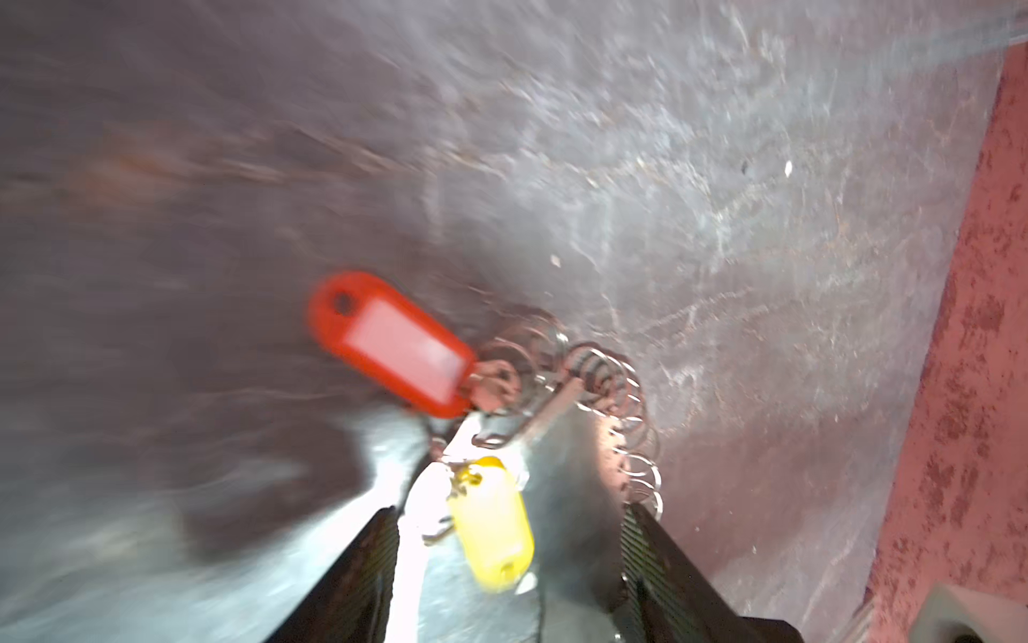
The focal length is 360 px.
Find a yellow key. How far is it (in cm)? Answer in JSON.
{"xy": [487, 505], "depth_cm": 11.7}
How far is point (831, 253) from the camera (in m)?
0.25
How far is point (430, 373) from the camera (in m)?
0.10
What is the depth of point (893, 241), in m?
0.32
